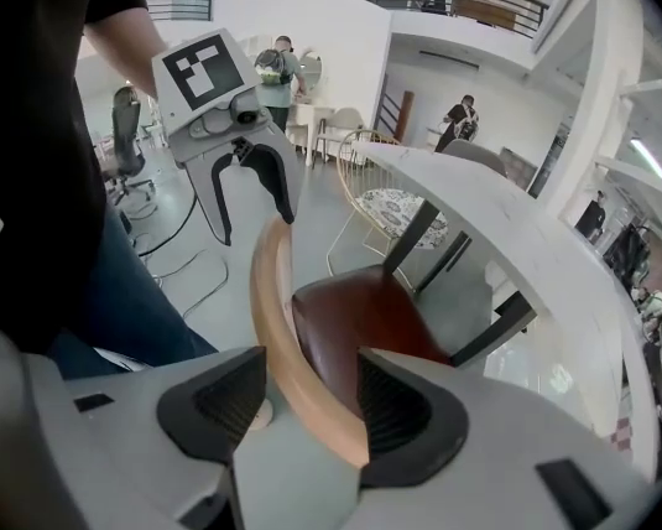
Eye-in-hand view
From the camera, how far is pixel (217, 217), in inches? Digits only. 6.3
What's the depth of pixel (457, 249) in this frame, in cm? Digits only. 80.1
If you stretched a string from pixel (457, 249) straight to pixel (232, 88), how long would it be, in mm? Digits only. 970
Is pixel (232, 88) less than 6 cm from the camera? no
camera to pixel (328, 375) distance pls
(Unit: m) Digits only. 0.384
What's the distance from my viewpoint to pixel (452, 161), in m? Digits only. 0.498
